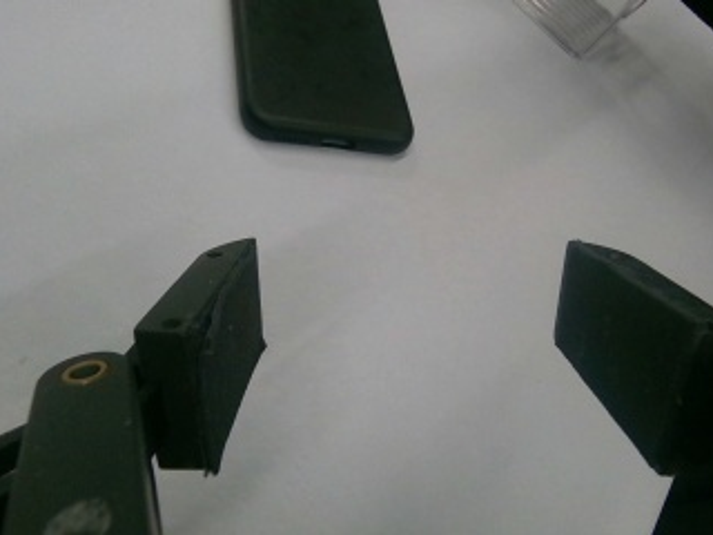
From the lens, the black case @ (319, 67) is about 8.4 in away.
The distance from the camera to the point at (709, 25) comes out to 18.9 in.
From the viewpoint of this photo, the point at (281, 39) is 8.4 in away.
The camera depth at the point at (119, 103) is 7.1 in.
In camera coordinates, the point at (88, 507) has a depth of 1.8 in.
